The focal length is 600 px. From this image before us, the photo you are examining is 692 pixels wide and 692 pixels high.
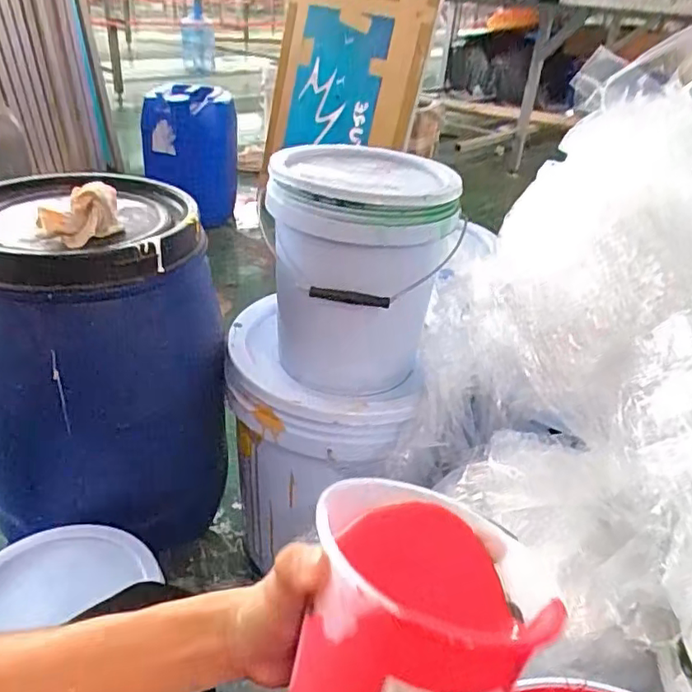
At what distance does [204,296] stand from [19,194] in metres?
0.25

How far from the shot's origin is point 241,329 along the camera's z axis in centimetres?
78.9

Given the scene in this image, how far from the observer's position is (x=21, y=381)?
0.66 meters

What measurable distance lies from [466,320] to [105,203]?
0.40m

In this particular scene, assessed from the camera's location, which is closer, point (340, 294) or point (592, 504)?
point (592, 504)

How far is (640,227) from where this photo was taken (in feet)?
1.66

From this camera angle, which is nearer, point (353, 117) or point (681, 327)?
point (681, 327)

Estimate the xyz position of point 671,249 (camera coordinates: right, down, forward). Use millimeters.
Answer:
(278, -83, 509)

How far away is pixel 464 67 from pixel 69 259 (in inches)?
95.71

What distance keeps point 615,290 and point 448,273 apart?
17.3 centimetres

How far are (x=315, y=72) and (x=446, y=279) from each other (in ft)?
3.58

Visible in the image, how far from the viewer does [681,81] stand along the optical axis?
0.47 m

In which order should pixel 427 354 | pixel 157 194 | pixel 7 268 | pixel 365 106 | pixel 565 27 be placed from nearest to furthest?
1. pixel 7 268
2. pixel 427 354
3. pixel 157 194
4. pixel 365 106
5. pixel 565 27

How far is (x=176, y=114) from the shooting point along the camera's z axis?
1.80 metres

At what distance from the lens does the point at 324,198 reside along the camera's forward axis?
558mm

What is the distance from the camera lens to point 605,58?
19.03 inches

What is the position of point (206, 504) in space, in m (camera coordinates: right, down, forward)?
(-0.199, 0.226, 0.851)

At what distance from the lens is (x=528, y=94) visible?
2.13 metres

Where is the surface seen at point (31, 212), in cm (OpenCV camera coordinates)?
(-35.5, -15.0, 67.4)

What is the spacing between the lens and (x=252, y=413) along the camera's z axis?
694mm

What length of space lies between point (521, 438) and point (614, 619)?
0.561 ft

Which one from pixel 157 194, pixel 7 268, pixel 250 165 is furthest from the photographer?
pixel 250 165

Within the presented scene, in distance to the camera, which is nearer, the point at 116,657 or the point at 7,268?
the point at 116,657
